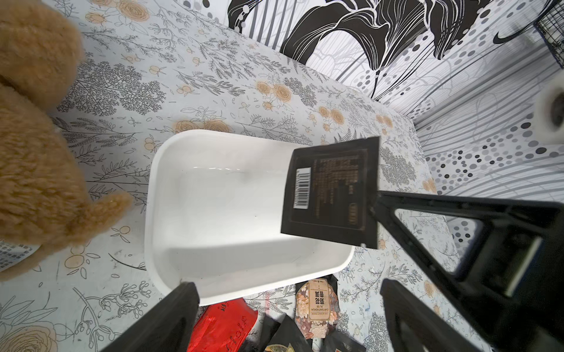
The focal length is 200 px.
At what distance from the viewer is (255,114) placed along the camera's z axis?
34.9cm

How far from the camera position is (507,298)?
0.090m

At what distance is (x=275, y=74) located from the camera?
41.1 cm

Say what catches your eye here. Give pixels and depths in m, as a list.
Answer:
- black tea bag (331, 192): 0.160 m

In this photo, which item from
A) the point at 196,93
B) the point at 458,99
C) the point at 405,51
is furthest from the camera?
the point at 458,99

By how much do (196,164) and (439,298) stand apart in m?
0.534

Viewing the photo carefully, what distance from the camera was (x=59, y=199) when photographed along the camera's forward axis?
0.133 m

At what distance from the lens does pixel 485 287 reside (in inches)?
3.80

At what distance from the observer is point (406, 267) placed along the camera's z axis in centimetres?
40.0

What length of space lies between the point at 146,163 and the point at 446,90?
774mm

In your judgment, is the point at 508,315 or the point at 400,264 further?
the point at 400,264

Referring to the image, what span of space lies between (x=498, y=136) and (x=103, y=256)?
0.843 metres

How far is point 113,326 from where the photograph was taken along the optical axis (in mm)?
181

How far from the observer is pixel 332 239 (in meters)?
0.151

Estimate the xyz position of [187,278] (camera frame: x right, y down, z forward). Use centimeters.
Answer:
(-10.6, 10.3, 21.5)

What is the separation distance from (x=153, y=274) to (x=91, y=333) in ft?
0.293

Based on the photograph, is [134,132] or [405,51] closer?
[134,132]

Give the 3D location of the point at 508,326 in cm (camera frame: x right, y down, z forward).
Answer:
(9.8, 6.1, 8.6)
